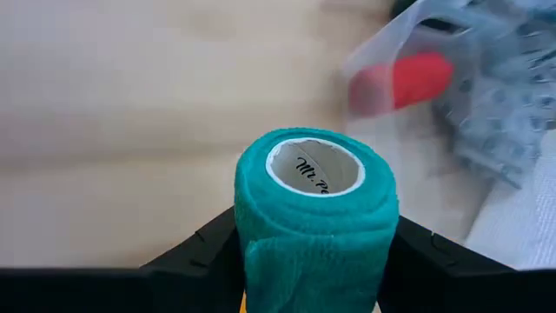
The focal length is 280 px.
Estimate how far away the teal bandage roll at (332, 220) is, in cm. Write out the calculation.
Actual span ~ 4.1 cm
Endpoints: (235, 220), (397, 220)
Span in pixels = 397 - 235 = 162 px
Distance = focal length * actual span / span in pixels = 280 * 4.1 / 162 = 7.1 cm
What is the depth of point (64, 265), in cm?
15.4
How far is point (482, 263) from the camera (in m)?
0.061
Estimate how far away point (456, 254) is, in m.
0.064
